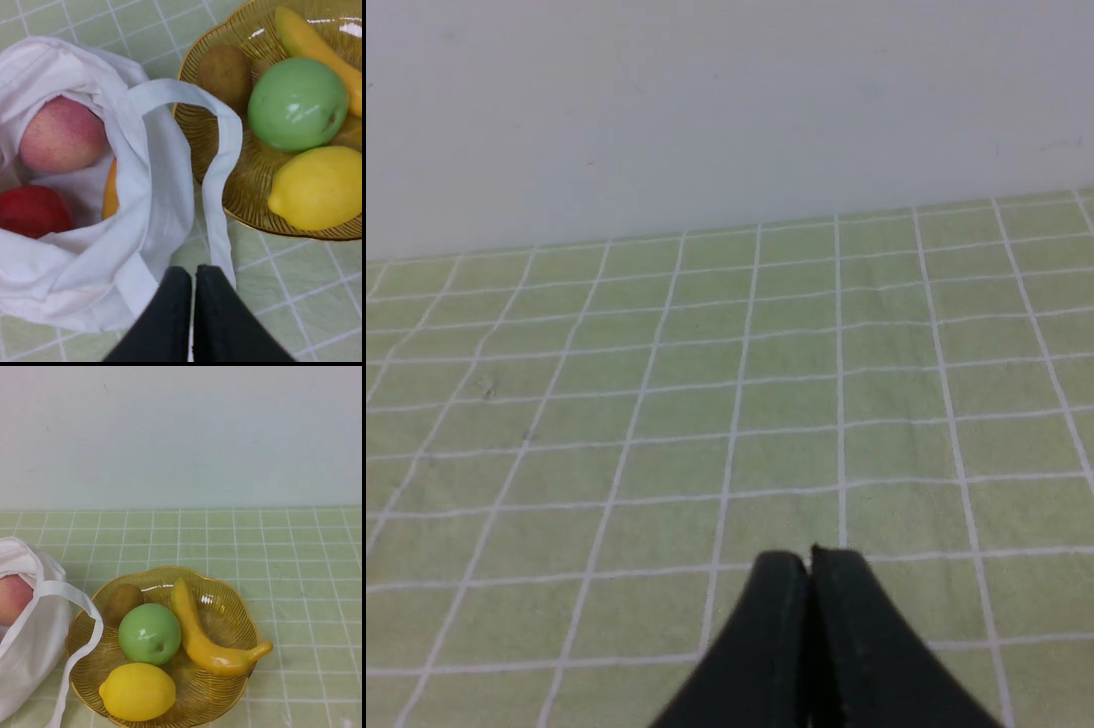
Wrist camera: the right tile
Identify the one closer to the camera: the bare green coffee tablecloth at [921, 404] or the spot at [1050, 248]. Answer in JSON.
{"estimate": "bare green coffee tablecloth at [921, 404]"}
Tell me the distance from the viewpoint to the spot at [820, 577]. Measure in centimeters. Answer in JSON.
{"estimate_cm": 10.4}
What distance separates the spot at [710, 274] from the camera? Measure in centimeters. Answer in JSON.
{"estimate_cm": 57.5}
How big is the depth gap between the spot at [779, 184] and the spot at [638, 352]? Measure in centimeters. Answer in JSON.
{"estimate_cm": 9.7}
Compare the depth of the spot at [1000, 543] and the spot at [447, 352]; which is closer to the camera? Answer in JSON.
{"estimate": "spot at [1000, 543]"}
